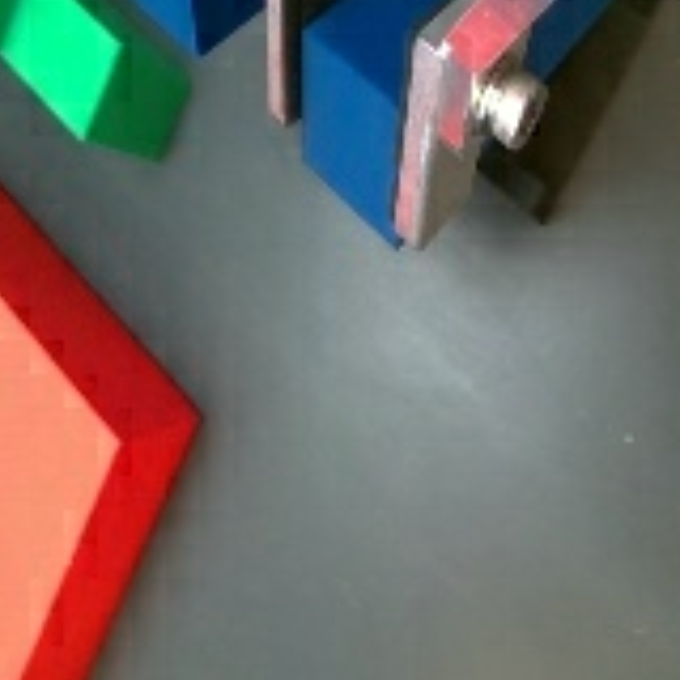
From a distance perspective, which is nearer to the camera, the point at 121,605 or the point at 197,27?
the point at 197,27

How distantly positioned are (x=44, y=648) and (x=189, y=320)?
0.345 feet

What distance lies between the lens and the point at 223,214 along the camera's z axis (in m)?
0.265

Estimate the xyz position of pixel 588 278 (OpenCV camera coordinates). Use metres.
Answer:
(0.081, -0.015, 0.219)

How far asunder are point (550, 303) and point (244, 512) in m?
0.131

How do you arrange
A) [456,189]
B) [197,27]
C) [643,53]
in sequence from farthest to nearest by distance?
[643,53] > [197,27] > [456,189]

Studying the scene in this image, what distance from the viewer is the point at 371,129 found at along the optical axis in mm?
143

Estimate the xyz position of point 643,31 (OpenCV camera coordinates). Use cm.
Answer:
(9.5, -7.2, 20.5)

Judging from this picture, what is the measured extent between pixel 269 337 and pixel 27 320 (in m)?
0.089

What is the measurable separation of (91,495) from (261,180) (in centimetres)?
10.7

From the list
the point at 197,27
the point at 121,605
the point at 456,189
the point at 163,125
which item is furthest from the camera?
the point at 121,605

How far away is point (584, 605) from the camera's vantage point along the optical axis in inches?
8.83

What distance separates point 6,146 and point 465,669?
0.857 feet

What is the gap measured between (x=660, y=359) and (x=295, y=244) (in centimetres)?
13.0

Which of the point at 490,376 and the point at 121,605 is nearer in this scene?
the point at 490,376

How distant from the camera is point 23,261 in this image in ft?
0.875

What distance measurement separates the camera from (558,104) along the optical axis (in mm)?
215

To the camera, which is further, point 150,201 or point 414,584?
point 150,201

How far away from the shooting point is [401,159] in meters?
0.139

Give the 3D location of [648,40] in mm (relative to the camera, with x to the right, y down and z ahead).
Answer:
(98, -72, 209)

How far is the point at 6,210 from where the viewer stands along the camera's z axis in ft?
0.956

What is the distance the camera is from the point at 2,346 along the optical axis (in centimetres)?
23.8

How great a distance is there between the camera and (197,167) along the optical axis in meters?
0.268
